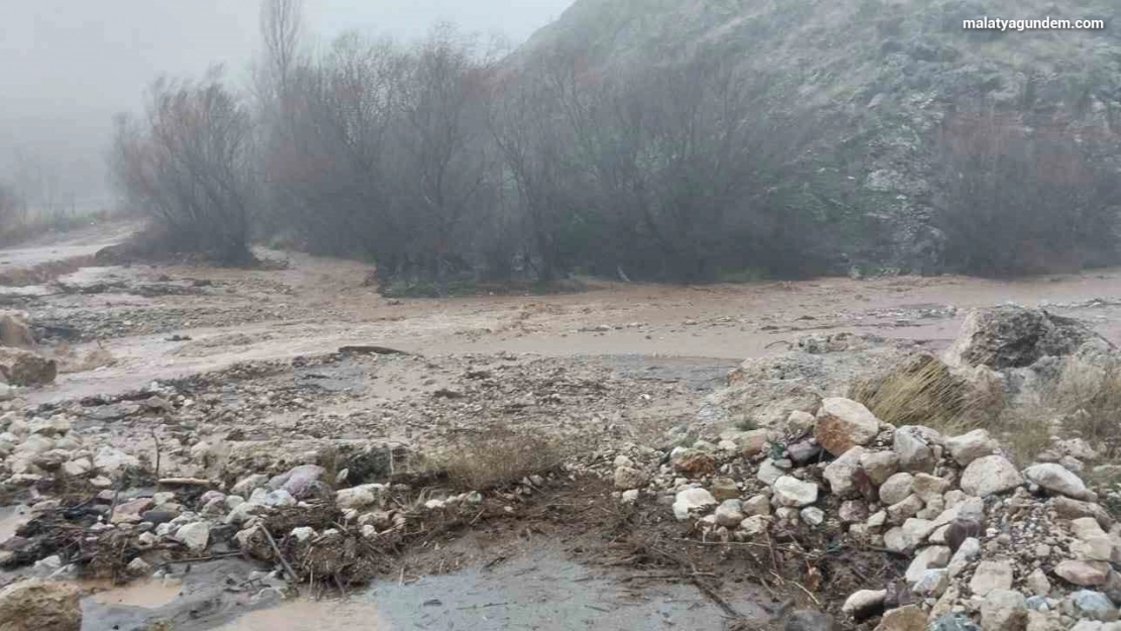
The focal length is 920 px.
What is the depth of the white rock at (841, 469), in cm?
583.2
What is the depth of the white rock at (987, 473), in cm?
519.1
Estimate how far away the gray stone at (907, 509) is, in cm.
540.2
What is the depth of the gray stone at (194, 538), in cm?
622.7
